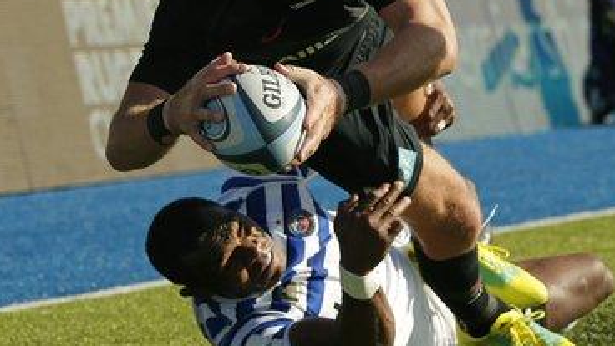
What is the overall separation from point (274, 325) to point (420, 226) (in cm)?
57

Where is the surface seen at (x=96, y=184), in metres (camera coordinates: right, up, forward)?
(-1.47, -0.08, 15.09)

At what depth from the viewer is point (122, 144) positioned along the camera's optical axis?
6534 millimetres

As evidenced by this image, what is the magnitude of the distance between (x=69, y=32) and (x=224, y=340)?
8.34m

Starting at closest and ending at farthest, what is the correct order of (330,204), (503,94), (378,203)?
(378,203), (330,204), (503,94)

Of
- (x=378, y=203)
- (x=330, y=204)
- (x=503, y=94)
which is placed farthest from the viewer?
(x=503, y=94)

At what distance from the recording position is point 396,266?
7444mm

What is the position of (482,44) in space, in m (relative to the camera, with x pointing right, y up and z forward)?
(1.50, 1.11, 18.75)

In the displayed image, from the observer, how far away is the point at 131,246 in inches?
461

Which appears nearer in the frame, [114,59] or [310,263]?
[310,263]

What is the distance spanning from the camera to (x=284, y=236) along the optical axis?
717 centimetres

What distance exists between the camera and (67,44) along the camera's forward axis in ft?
49.6

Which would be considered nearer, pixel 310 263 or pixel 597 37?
pixel 310 263

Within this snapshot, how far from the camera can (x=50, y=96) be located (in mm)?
14826

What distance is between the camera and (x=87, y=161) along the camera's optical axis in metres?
15.1

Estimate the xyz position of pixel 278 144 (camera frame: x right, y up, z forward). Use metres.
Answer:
(-0.08, 0.08, 5.92)

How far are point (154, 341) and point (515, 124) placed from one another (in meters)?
11.0

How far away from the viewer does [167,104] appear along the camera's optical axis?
244 inches

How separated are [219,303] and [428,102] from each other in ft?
3.59

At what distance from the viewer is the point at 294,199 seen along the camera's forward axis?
7.23 meters

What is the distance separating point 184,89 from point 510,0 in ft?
44.4

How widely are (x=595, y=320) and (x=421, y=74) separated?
2.44 m
